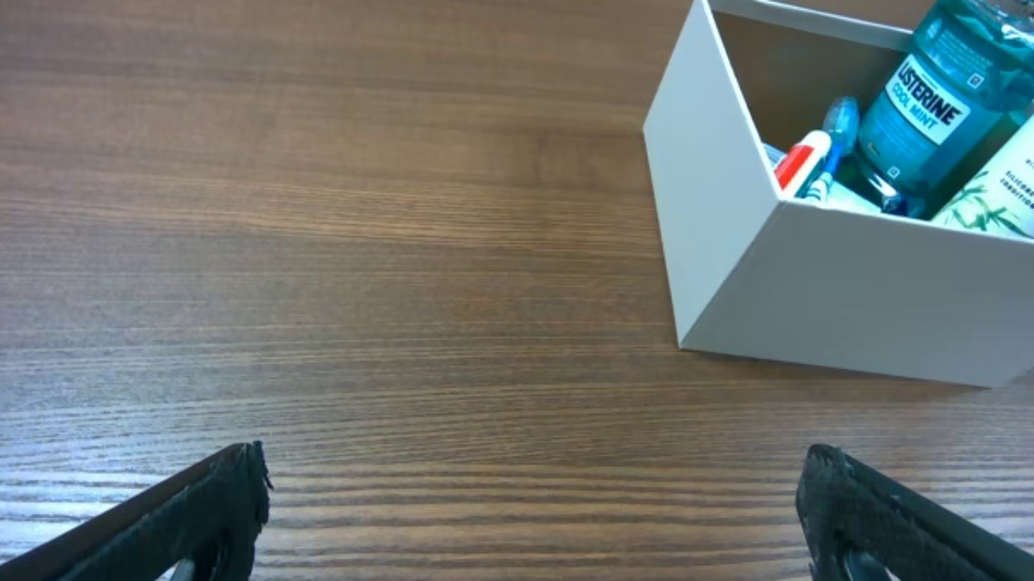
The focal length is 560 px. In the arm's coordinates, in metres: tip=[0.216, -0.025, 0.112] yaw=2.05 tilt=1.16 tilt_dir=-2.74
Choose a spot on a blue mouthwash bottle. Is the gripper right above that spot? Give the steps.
Blue mouthwash bottle: pixel (985, 60)
Spot straight below the gripper: below the picture
Offset right in the picture ≈ 0.235 m
Offset up in the picture ≈ 0.229 m
Picture right, in the arm's axes = (cos(yaw), sin(yaw)) = (cos(2.05), sin(2.05)) = (-0.461, 0.887)
Picture up, in the arm's axes = (-sin(yaw), cos(yaw)) = (-0.887, -0.461)
Move = offset right × picture right + offset up × picture up = 0.235 × (-0.461, 0.887) + 0.229 × (-0.887, -0.461) = (-0.311, 0.103) m
Target = tip + move = (0.216, -0.025) + (-0.311, 0.103) = (-0.095, 0.078) m
Length of the move = √((-0.311)² + 0.103²) = 0.328 m
Lined up (within 0.02 m)? 0.328 ≥ 0.02, so no
